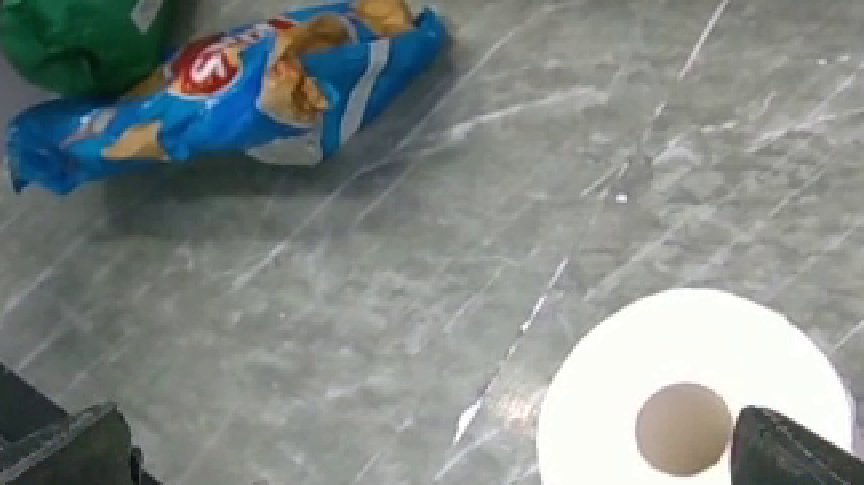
Forward gap along the tool axis between gripper tips and the blue snack bag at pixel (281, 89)?
Answer: Around 35.2 cm.
Tell me the sideways distance I'd have to cover to line up with the blue snack bag.
Answer: Left: 9.3 cm.
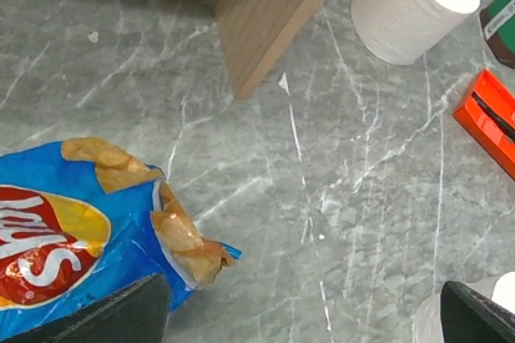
Forward gap along the tool axis between gripper tips and the blue snack bag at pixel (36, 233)?
Answer: Around 8.2 cm.
Tell me the sideways distance I'd have to cover to line up with the blue snack bag.
Answer: Left: 14.9 cm.
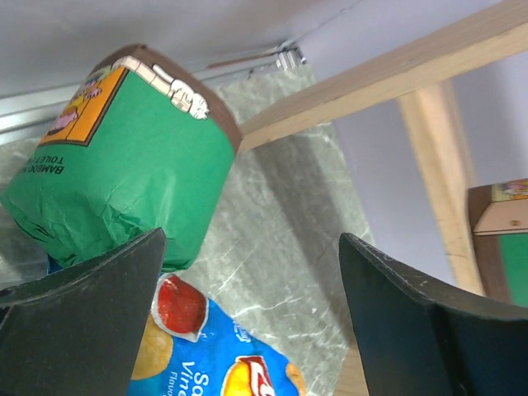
Forward gap along the tool axis between gripper tips and the green roll?
Answer: Around 4.1 cm.
Tell me the sideways distance I'd have to cover to line up with the blue snack bag at pixel (196, 352).
Answer: Left: 4.5 cm.
